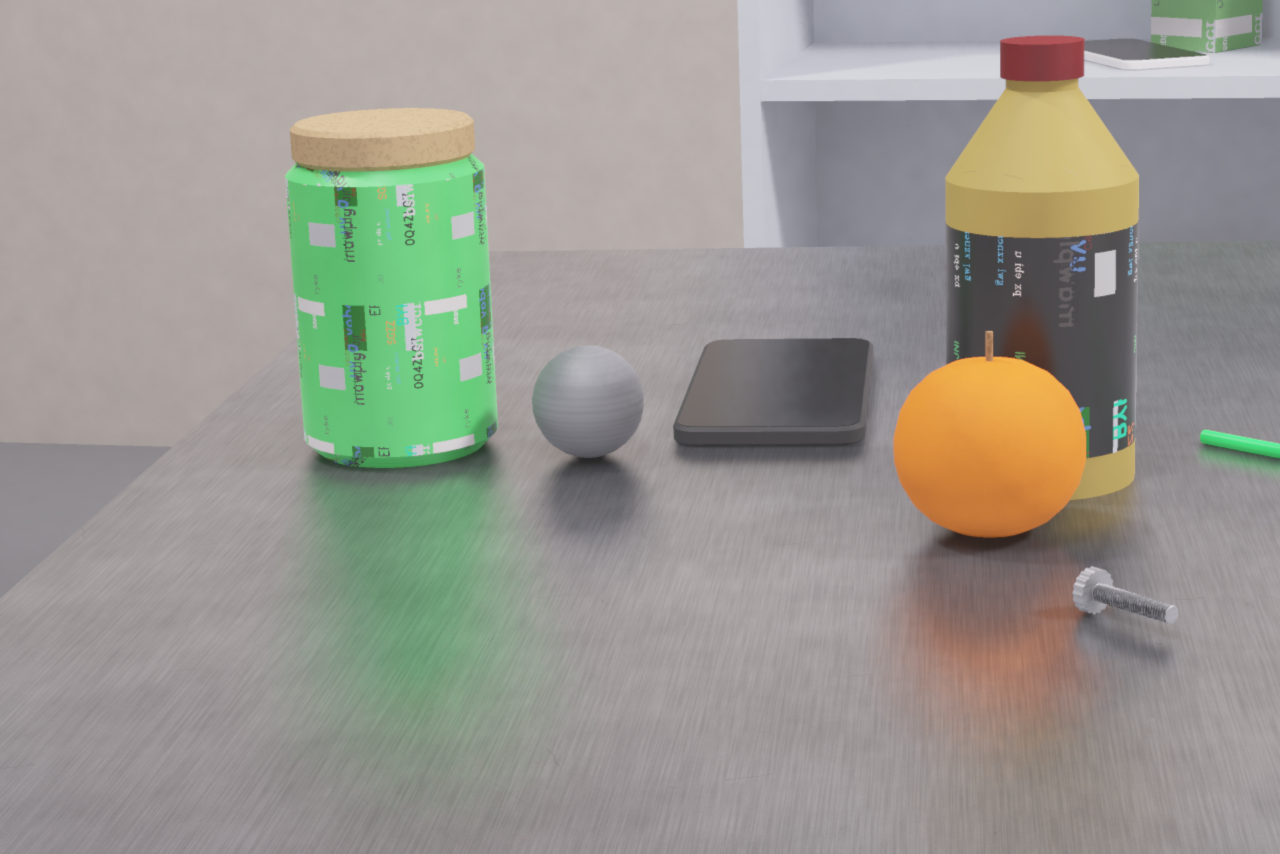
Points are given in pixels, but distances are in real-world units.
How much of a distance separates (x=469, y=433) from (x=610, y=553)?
0.459 ft

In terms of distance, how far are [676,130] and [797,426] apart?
3.33 m

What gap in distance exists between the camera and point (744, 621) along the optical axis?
0.78 m

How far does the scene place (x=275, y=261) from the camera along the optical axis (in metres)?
4.50

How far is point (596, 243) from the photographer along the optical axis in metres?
4.35

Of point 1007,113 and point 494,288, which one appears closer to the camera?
point 1007,113

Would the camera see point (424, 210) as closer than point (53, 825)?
No

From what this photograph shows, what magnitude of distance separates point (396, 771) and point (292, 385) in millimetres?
461

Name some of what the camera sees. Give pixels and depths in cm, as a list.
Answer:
- phone [778,393]: 102.7 cm
- bottle [1050,248]: 86.8 cm

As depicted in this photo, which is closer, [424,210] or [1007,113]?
[1007,113]

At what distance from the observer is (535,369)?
1120mm

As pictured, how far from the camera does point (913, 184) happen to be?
7.429 ft

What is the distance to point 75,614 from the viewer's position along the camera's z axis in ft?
2.65

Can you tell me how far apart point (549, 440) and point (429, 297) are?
7.3 cm

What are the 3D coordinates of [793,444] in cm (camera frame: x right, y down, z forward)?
(6.1, 0.7, 97.5)

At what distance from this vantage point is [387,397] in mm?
954

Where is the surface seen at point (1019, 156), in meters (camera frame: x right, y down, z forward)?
(0.134, -0.095, 0.870)

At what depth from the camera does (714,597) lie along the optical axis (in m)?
0.80
